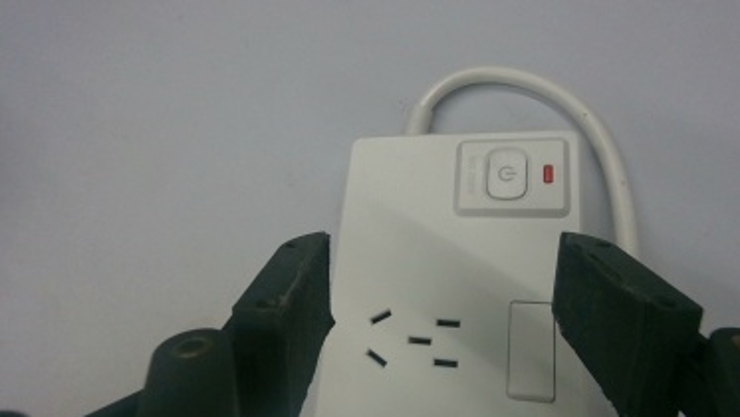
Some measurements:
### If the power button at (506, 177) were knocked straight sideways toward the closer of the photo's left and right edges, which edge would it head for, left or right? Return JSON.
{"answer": "right"}

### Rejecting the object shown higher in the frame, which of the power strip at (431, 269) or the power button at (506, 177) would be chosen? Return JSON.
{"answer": "the power strip"}

